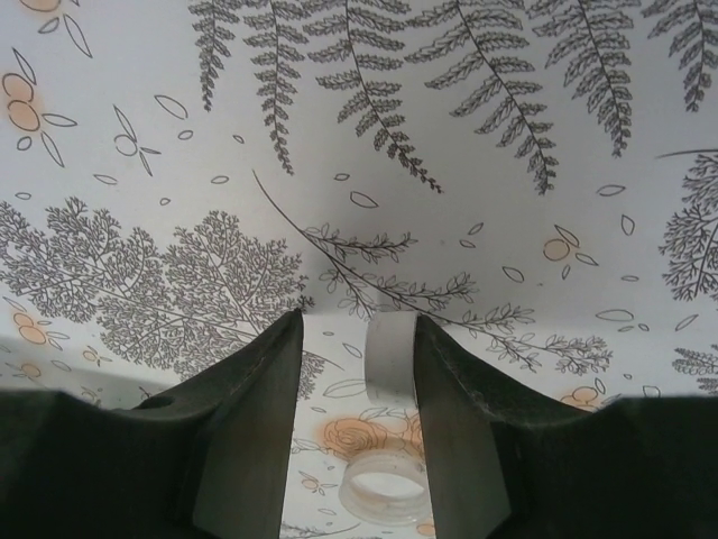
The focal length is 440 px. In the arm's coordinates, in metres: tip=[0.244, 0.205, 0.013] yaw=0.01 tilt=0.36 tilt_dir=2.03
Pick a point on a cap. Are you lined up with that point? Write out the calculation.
Cap: pixel (390, 357)
Spot straight below the gripper: (358, 316)
Offset right in the image ≈ 0.014 m
Offset up in the image ≈ 0.001 m
Image right, in the arm's axes = (cos(yaw), sin(yaw)) = (cos(0.01), sin(0.01)) = (1.000, 0.010)
Image up, in the arm's axes = (-sin(yaw), cos(yaw)) = (-0.010, 1.000)
Move = offset right × image right + offset up × image up = 0.014 × (1.000, 0.010) + 0.001 × (-0.010, 1.000) = (0.014, 0.001) m
Goal = tip + move = (0.244, 0.205) + (0.014, 0.001) = (0.258, 0.206) m
Distance to move = √(0.014² + 0.001²) = 0.014 m
Lined up (within 0.02 m)? 0.014 < 0.02, so yes
